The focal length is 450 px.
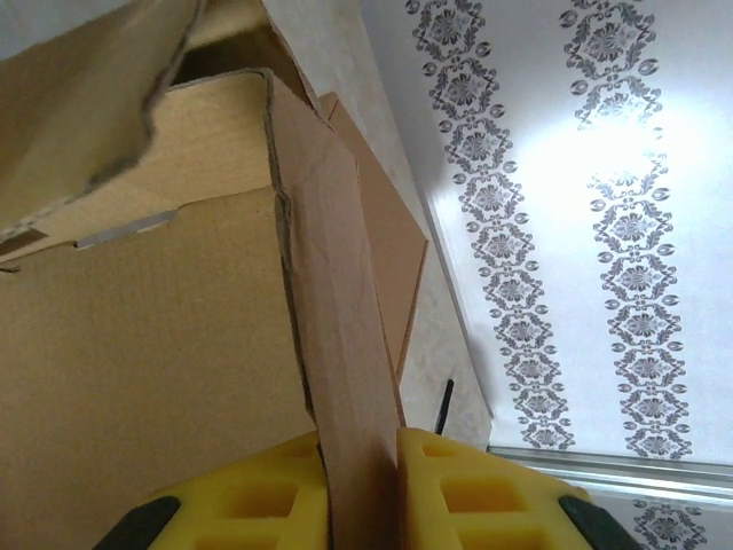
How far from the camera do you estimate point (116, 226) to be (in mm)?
153

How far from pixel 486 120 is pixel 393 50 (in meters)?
0.12

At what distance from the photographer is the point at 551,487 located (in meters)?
0.07

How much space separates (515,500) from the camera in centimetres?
6.5

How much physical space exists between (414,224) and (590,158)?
212mm

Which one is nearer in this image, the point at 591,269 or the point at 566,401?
the point at 591,269

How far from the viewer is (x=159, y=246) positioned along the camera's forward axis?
5.93 inches

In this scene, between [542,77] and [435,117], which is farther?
[435,117]

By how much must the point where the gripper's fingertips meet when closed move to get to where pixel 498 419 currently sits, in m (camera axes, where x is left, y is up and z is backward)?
(-0.191, -0.168, -0.558)

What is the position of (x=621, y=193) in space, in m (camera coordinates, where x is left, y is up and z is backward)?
(-0.254, 0.086, -0.445)

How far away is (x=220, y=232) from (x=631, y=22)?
0.41m

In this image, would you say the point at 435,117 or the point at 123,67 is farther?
the point at 435,117

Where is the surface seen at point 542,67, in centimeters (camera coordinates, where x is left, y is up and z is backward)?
(-16.5, 20.0, -42.0)

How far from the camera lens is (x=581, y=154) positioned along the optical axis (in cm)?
44.3

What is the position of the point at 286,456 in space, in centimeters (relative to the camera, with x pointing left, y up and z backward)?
(1.4, -3.0, -7.6)

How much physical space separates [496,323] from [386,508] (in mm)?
520

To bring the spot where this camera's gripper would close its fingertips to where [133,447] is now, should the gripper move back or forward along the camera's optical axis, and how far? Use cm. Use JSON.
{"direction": "forward", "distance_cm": 5.8}

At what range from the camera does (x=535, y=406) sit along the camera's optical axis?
613 mm

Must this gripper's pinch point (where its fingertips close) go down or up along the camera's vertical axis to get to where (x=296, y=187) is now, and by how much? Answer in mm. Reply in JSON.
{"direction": "up", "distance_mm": 50}

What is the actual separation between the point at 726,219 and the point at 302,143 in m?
0.49

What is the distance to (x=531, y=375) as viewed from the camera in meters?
0.59

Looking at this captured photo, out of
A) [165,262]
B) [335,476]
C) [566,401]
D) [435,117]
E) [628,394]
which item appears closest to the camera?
[335,476]

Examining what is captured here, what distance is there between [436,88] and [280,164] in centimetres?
44.2

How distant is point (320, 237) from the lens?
0.254 feet

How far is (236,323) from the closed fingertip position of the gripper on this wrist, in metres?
0.07

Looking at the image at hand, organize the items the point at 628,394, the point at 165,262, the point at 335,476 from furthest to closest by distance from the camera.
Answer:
the point at 628,394
the point at 165,262
the point at 335,476

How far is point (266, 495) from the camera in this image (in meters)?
0.07
